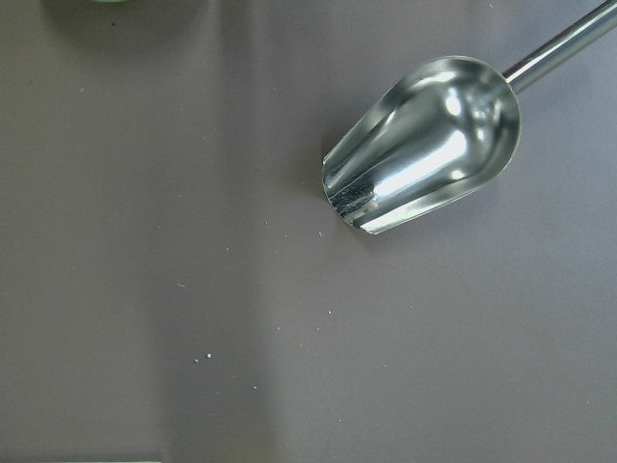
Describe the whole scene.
A polished metal scoop rests on a dull grey surface in the upper right, its handle running out of the top right corner. A bit of something green shows at the top left edge, and a pale edge of something shows at the bottom left. A few tiny light specks are scattered on the otherwise bare surface.
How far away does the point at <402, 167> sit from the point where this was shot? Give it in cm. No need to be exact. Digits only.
33
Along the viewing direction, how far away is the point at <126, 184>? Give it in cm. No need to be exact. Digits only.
36
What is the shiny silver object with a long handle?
It is a metal scoop.
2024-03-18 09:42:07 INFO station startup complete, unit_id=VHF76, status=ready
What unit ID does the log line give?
VHF76
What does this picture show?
A shiny metal scoop lies on a plain grey surface, with small parts of other objects just visible at the edges.
